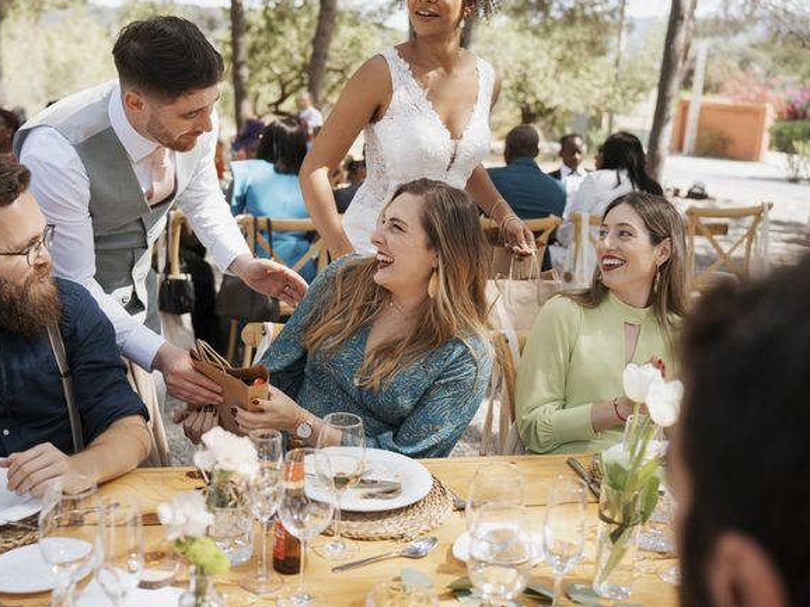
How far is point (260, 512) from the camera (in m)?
1.58
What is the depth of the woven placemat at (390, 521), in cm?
178.7
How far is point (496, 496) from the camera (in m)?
1.54
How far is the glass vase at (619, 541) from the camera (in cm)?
158.8
